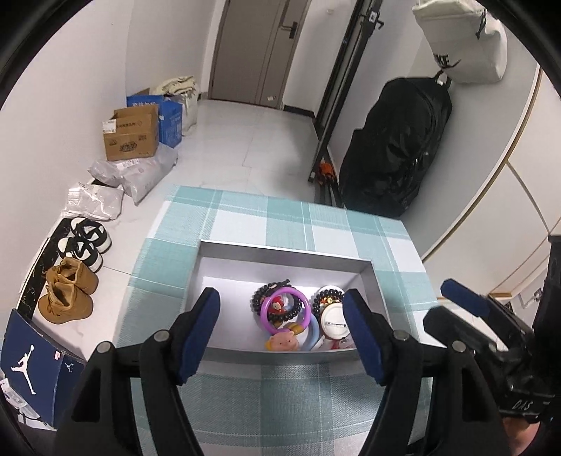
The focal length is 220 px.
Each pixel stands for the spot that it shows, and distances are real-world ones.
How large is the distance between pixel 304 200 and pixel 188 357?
1055 millimetres

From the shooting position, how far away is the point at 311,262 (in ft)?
0.718

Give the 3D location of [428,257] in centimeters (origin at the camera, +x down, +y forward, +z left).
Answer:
(4.9, 47.8, -39.7)

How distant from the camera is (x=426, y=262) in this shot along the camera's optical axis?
49.3 cm

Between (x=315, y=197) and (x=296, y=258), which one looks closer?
(x=296, y=258)

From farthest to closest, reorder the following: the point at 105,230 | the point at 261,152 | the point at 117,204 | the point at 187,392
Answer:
the point at 261,152 > the point at 117,204 > the point at 105,230 > the point at 187,392

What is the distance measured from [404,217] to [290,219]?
16.68 inches

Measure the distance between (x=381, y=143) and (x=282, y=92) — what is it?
2067 millimetres

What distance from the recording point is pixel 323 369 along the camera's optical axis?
0.621ft

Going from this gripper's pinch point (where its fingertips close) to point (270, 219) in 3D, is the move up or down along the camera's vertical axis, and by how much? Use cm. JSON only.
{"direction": "up", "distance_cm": 6.4}

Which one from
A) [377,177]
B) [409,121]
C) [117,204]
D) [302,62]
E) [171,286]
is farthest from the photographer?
[302,62]

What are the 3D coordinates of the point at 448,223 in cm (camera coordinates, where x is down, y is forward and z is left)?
(-3.7, 39.3, -39.4)

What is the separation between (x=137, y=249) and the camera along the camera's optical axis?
2.229 ft

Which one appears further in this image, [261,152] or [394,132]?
[261,152]

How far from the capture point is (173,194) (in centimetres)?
30.5

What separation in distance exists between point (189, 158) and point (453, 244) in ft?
4.251

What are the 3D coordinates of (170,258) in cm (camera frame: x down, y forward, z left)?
(2.3, 23.3, 13.0)

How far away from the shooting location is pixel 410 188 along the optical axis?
464mm

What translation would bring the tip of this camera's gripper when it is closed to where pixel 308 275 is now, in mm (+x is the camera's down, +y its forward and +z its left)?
(6, 105, -31)

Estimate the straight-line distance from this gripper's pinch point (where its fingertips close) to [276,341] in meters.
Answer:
0.072

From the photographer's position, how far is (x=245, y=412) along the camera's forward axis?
14.6 centimetres

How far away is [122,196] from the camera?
30.79 inches

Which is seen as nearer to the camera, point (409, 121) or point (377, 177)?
point (409, 121)

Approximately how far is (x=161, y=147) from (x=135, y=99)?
1.188 feet

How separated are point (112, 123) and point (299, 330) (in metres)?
1.061

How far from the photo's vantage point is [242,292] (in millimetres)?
229

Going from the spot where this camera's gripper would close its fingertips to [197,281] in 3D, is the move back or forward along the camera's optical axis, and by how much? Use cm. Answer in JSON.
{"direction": "forward", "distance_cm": 5.8}
